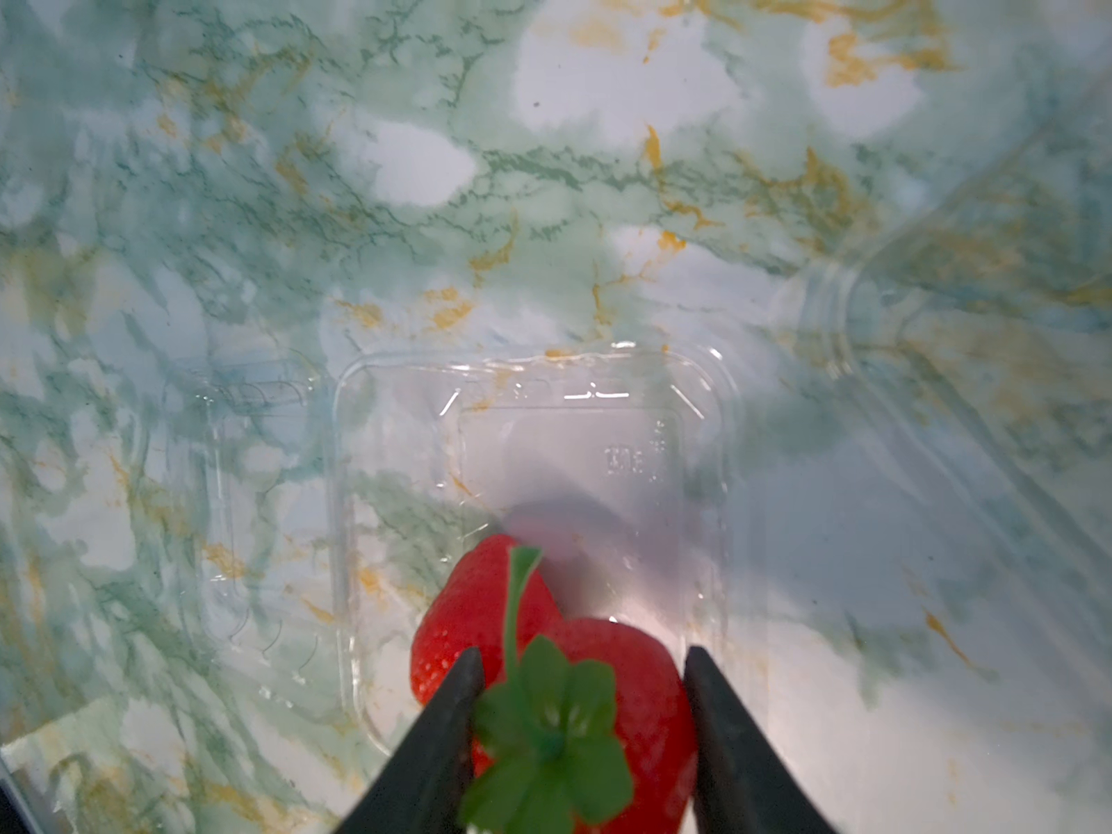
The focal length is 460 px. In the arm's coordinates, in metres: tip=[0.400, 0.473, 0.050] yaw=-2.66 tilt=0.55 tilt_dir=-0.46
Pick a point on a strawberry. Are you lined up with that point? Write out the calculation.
Strawberry: pixel (628, 693)
Spot straight below the gripper: (572, 673)
Offset right in the image: about 0.015 m
Offset up in the image: about 0.007 m (measured in the arm's xy plane; from this camera angle, the point appears below the landing spot)
Image right, in the arm's axes = (cos(yaw), sin(yaw)) = (cos(-2.66), sin(-2.66)) = (-0.886, -0.463)
Image up, in the arm's axes = (-sin(yaw), cos(yaw)) = (0.463, -0.886)
Move = offset right * image right + offset up * image up = 0.015 * (-0.886, -0.463) + 0.007 * (0.463, -0.886) = (-0.010, -0.013) m
New position = tip + move = (0.400, 0.473) + (-0.010, -0.013) = (0.390, 0.460) m
Length of the move = sqrt((-0.010)^2 + (-0.013)^2) = 0.016 m
Lined up (within 0.02 m)? 0.016 < 0.02, so yes
